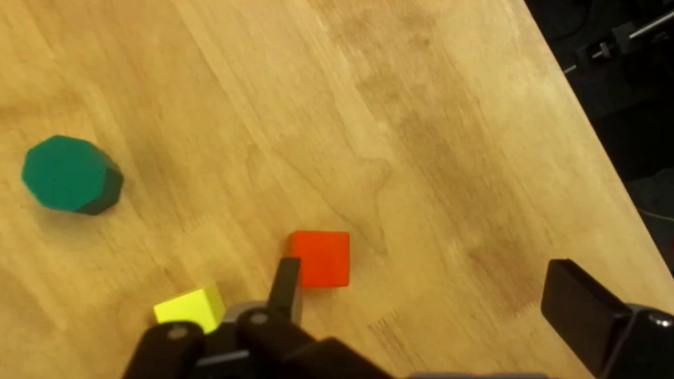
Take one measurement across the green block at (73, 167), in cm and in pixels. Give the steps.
Physical size: about 3.7 cm
Endpoints: (65, 211), (79, 139)
Apparent size = sqrt((79 - 65)^2 + (211 - 139)^2) = 73 px
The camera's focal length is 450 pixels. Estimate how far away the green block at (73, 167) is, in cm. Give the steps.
Depth = focal length * physical size / apparent size = 450 * 3.7 / 73 = 22.8 cm
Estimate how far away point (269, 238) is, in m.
0.29
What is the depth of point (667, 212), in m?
1.21
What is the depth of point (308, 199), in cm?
29.3
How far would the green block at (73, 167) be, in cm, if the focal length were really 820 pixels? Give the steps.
Depth = focal length * physical size / apparent size = 820 * 3.7 / 73 = 41.6 cm
